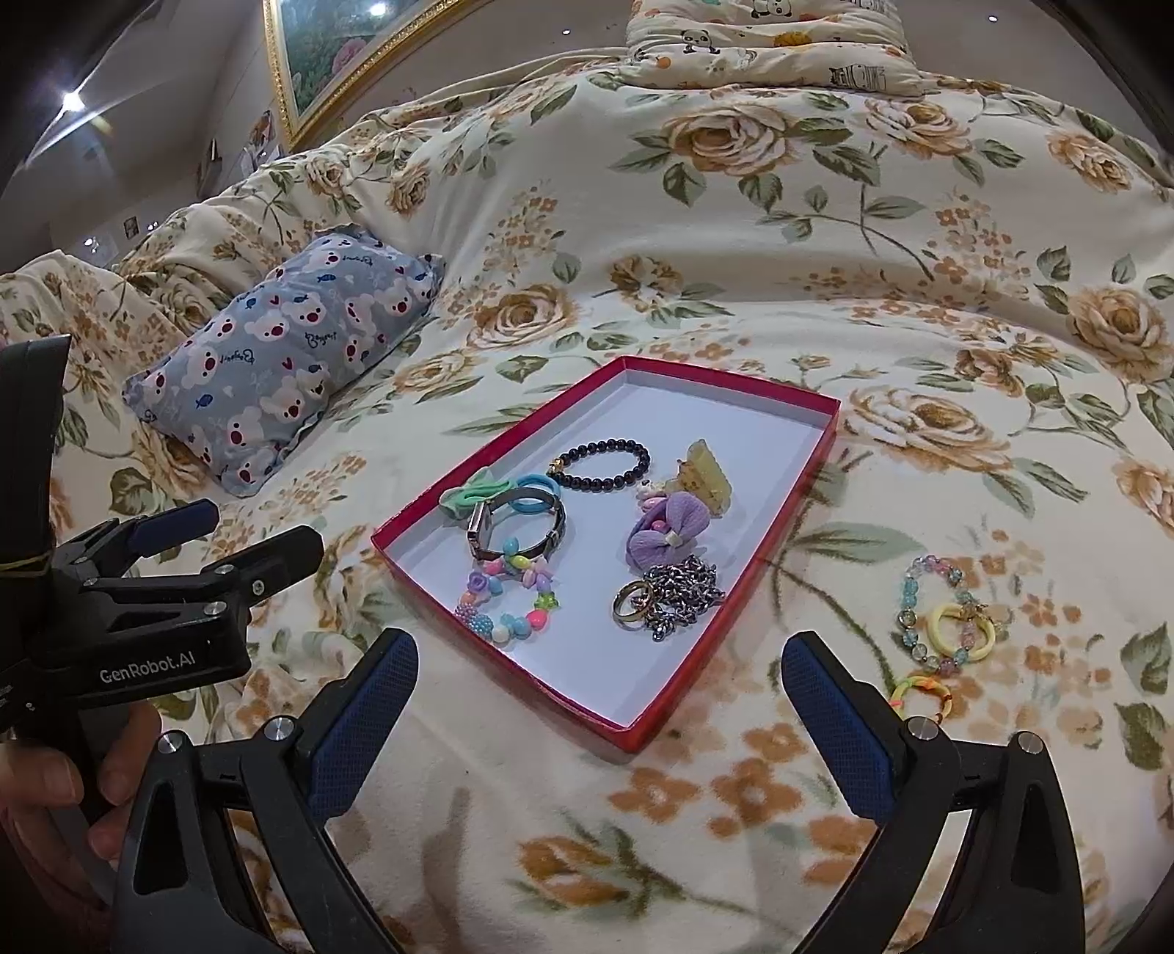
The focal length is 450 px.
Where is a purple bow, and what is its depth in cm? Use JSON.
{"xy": [679, 514], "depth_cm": 23.9}
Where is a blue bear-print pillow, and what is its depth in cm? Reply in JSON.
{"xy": [254, 379], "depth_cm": 50.1}
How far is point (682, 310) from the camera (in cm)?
53.6
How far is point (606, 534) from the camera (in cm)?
27.9
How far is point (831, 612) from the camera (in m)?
0.200
